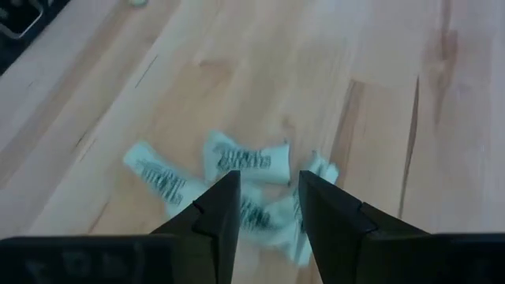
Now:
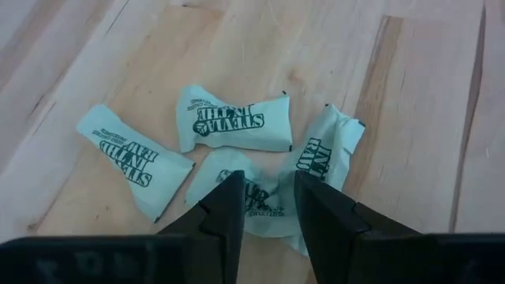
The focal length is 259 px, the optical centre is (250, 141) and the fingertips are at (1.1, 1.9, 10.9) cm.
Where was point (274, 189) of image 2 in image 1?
[275, 213]
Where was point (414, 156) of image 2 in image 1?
[371, 189]
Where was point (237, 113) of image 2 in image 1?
[251, 155]
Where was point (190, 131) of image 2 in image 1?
[215, 166]
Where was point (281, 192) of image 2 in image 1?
[280, 215]
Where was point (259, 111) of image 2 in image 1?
[268, 154]
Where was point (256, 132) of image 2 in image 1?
[265, 170]
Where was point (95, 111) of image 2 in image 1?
[139, 146]
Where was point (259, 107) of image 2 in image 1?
[268, 152]
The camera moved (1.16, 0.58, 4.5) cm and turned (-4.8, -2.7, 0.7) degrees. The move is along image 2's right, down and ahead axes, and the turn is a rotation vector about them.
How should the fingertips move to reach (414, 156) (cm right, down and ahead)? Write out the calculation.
Match in image 1: (371, 189)
Lens distortion: small
With the camera's turn undone = (371, 189) rotated by (4.8, 2.7, -0.7) degrees = (385, 166)
Shift in x = 385 − 414 = -29 px
Pixels from centre = 385 − 250 = 135 px
Depth = (focal length × move right − pixels from centre × move ahead) / shift = (259 × 1.16 − 135 × 4.5) / (-29) = (300.44 − 607.5) / (-29) = -307.06 / (-29) = 10.6 cm
Right of the camera = (x − centre x) × depth / focal length = (414 − 250) × 10.6 / 259 = 6.7 cm
Down from the camera = (y − centre y) × depth / focal length = (156 − 141) × 10.6 / 259 = 0.6 cm
Offset = (right, down, depth) − fingertips = (6.7, 0.6, 10.6) − (1.1, 1.9, 10.9) = (5.6, -1.3, -0.3) cm
Would the fingertips close on that exact spot? no
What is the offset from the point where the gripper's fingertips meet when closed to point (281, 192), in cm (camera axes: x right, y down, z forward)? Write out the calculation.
Match in image 1: (280, 215)
Lens distortion: small
With the camera's turn undone = (280, 215) rotated by (4.8, 2.7, -0.7) degrees = (292, 192)
Shift in x = 292 − 281 = 11 px
Pixels from centre = 292 − 250 = 42 px
Depth = (focal length × move right − pixels from centre × move ahead) / shift = (259 × 1.16 − 42 × 4.5) / 11 = (300.44 − 189) / 11 = 111.44 / 11 = 10.1 cm
Right of the camera = (x − centre x) × depth / focal length = (281 − 250) × 10.1 / 259 = 1.2 cm
Down from the camera = (y − centre y) × depth / focal length = (192 − 141) × 10.1 / 259 = 2.0 cm
Offset = (right, down, depth) − fingertips = (1.2, 2.0, 10.1) − (1.1, 1.9, 10.9) = (0.1, 0.1, -0.8) cm
Would the fingertips close on that exact spot? yes
